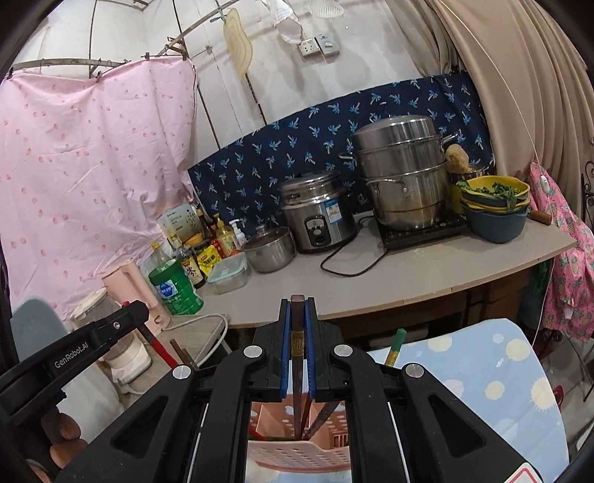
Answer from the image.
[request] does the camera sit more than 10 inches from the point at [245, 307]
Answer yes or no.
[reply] Yes
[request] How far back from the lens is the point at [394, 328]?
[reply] Around 55.3 centimeters
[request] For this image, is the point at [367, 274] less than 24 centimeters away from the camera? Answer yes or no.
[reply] No
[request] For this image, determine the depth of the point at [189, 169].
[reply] Around 106.2 centimeters
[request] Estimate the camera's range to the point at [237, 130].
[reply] Around 102.7 centimeters
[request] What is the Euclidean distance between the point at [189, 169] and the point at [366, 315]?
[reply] Around 108.2 centimeters
